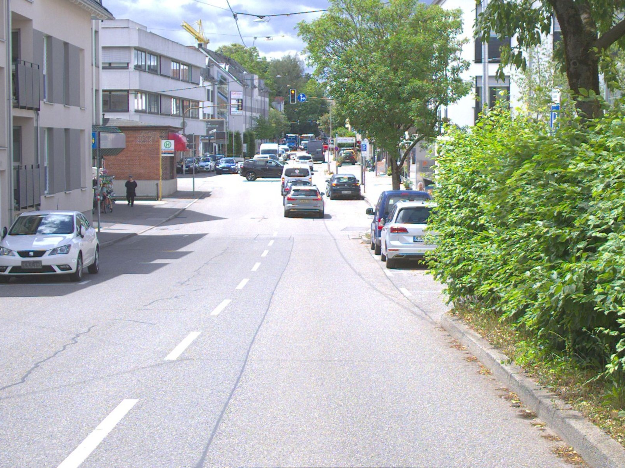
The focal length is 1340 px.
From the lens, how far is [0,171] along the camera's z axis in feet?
113

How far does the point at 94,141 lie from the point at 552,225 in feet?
133

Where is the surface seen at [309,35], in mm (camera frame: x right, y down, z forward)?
(-99, -6749, 45765)

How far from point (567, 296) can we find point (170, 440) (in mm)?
2797

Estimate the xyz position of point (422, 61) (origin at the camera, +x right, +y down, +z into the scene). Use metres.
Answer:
(3.49, -5.49, 42.58)

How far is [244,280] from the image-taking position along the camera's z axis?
2647cm

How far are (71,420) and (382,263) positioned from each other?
947 inches

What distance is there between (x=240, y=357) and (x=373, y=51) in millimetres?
30861

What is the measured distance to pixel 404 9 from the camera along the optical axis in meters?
43.2

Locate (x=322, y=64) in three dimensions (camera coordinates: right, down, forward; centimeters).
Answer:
(34, -576, 4561)

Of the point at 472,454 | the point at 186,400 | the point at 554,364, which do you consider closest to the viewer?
the point at 472,454

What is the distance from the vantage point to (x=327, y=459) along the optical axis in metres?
8.03

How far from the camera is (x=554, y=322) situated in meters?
11.1

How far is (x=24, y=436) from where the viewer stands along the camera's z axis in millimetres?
8660

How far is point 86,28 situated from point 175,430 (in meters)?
39.3

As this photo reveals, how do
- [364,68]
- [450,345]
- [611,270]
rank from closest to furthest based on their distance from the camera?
[611,270] < [450,345] < [364,68]

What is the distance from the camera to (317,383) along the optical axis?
37.5 ft

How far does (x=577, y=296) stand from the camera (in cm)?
887

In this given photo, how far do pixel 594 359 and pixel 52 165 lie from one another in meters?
32.4

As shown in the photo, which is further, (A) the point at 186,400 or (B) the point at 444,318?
(B) the point at 444,318

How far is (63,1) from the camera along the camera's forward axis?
42.9m

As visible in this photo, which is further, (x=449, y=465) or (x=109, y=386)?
(x=109, y=386)

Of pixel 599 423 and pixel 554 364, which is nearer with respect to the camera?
pixel 599 423
